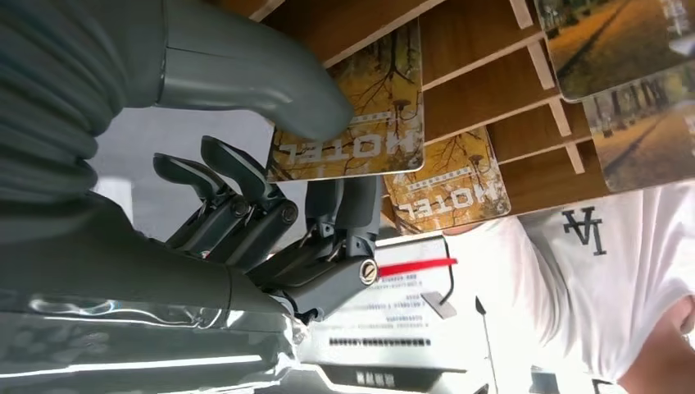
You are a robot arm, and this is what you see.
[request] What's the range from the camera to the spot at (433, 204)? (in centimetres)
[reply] Roughly 14.7 cm.
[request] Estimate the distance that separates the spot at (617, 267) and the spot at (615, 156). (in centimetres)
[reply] Roughly 44.7 cm.
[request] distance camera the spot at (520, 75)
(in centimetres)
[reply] Roughly 11.8 cm.
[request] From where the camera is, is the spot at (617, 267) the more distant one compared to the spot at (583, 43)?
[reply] Yes.
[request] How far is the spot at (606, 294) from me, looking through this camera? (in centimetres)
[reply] Roughly 45.7 cm.
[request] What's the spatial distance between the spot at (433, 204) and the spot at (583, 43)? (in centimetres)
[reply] Roughly 7.4 cm.
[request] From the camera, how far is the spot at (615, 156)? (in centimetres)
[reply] Roughly 11.2 cm.
